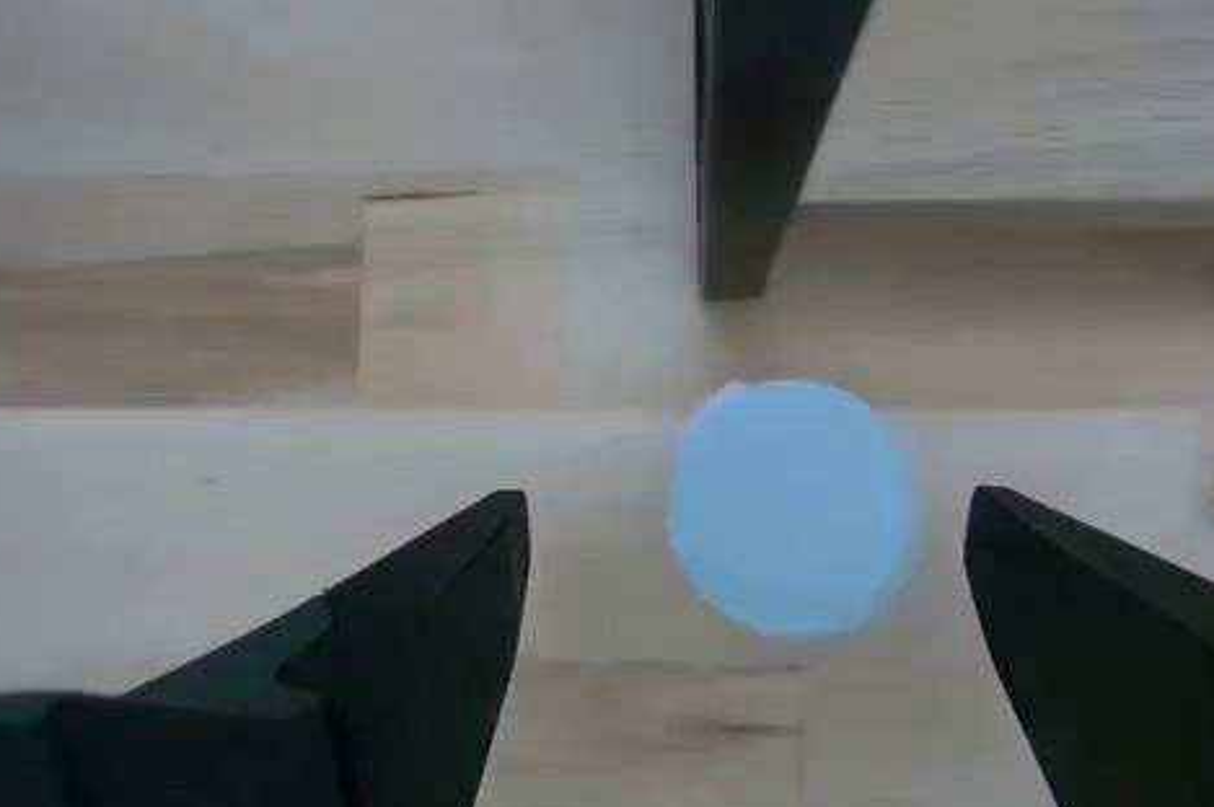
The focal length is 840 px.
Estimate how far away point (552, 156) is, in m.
0.168
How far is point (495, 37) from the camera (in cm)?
17.2
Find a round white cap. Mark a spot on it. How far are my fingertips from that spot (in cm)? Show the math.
Where the fingertips would meet: pixel (751, 524), depth ≈ 10.9 cm
Round white cap: pixel (790, 503), depth ≈ 8.6 cm
Ahead = object depth − fingertip depth = 8.6 − 10.9 = -2.3 cm
Right of the fingertips ≈ 0.2 cm
Down from the fingertips ≈ -0.6 cm
Total distance = √(ahead² + right² + down²) = √((-2.3)² + 0.2² + (-0.6)²) = 2.4 cm
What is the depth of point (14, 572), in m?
0.152
